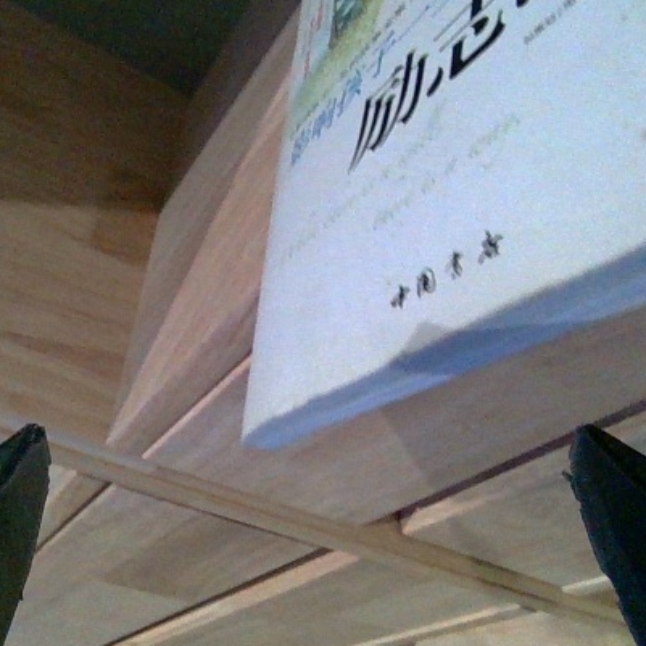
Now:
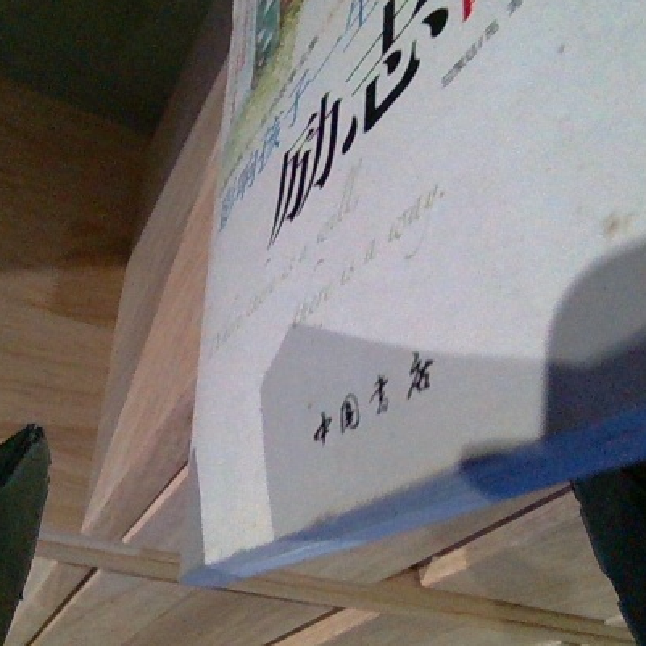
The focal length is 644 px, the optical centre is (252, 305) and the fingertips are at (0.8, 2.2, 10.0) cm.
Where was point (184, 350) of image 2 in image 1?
[235, 275]
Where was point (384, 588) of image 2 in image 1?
[368, 532]
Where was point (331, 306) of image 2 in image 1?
[411, 209]
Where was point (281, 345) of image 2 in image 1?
[360, 243]
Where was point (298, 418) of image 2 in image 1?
[376, 293]
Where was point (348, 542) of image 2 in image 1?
[423, 382]
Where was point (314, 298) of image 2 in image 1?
[395, 205]
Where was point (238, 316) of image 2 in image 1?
[314, 228]
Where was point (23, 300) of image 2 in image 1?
[64, 232]
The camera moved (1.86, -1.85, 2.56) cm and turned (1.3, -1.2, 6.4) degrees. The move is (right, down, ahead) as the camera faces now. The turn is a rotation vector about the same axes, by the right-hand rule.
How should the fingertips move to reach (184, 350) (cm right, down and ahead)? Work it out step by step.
In image 1: (235, 275)
Lens distortion: small
Without the rotation = (235, 275) rotated by (-1.3, 1.2, -6.4) degrees = (246, 291)
Shift in x = 246 - 184 = 62 px
Pixels from centre = 246 - 252 = -6 px
Depth = (focal length * move right - pixels from centre * move ahead) / shift = (644 * 1.86 - (-6) * 2.56) / 62 = (1197.84 - (-15.36)) / 62 = 1213.2 / 62 = 19.6 cm
Right of the camera = (x - centre x) * depth / focal length = (184 - 252) * 19.6 / 644 = -2.1 cm
Down from the camera = (y - centre y) * depth / focal length = (350 - 305) * 19.6 / 644 = 1.4 cm
From the fingertips = (right, down, depth) - fingertips = (-2.1, 1.4, 19.6) - (0.8, 2.2, 10.0) = (-2.9, -0.8, 9.6) cm
Is that point where the fingertips would close? no
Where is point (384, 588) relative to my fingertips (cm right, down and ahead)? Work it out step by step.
In image 1: (368, 532)
Lens distortion: small
Without the rotation = (368, 532) rotated by (-1.3, 1.2, -6.4) degrees = (409, 534)
Shift in y = 534 - 588 = -54 px
Pixels from centre = 534 - 305 = 229 px
Depth = (focal length * move down - pixels from centre * move ahead) / shift = (644 * (-1.85) - 229 * 2.56) / (-54) = (-1191.4 - 586.24) / (-54) = -1777.64 / (-54) = 32.9 cm
Right of the camera ≈ 6.8 cm
Down from the camera ≈ 14.7 cm
From the fingertips = (right, down, depth) - fingertips = (6.8, 14.7, 32.9) - (0.8, 2.2, 10.0) = (6.0, 12.5, 22.9) cm
Is that point where the fingertips would close? no
